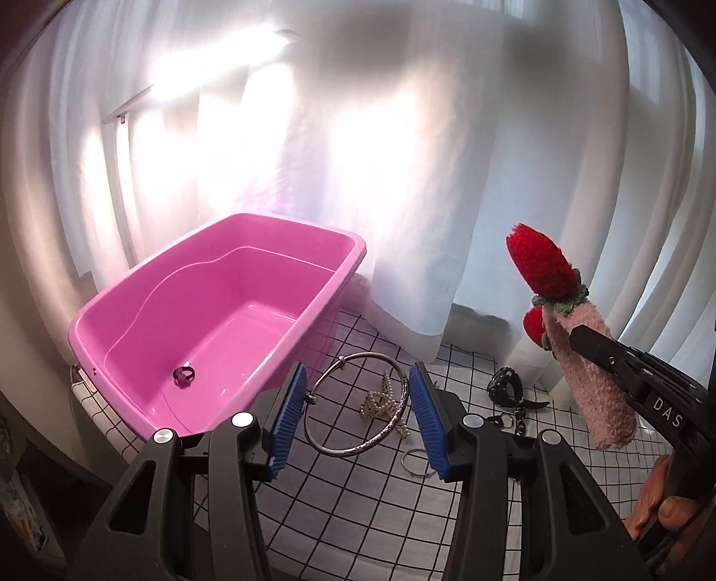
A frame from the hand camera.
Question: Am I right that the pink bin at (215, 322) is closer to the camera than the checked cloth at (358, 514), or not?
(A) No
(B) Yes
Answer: A

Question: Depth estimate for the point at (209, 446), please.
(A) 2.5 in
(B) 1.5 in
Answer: A

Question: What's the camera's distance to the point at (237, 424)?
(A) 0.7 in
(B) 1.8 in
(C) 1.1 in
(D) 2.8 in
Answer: D

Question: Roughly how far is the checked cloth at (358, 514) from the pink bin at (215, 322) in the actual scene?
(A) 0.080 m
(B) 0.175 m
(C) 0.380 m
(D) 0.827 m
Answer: C

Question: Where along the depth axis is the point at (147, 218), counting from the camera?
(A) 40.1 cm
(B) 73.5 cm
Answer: A

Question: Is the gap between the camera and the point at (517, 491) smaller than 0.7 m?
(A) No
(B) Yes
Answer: B

